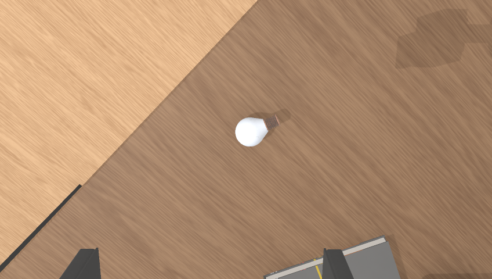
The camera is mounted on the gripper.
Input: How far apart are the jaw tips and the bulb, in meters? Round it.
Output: 0.24 m.
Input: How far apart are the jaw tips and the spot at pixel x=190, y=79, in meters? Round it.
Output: 0.26 m.
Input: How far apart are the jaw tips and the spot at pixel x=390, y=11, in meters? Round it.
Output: 0.31 m.
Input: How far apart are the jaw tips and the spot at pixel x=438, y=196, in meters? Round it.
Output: 0.34 m.
